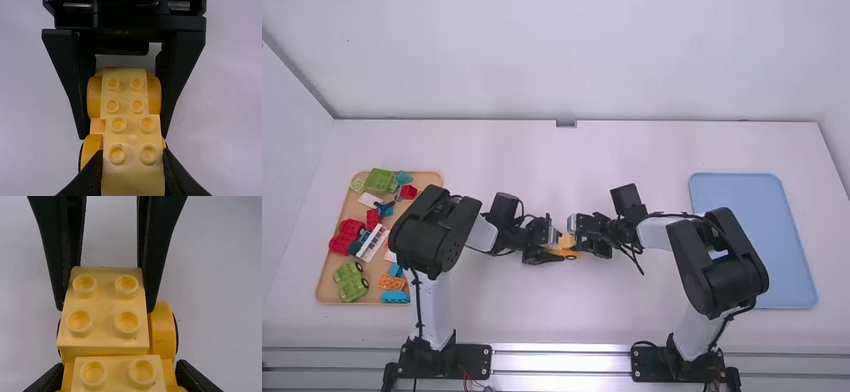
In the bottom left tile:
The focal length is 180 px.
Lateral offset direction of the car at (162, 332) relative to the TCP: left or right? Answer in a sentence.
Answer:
That's right.
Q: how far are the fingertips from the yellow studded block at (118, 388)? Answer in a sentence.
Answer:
It's 3.7 cm.
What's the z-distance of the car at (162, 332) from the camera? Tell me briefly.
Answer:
Depth: 8.1 cm.
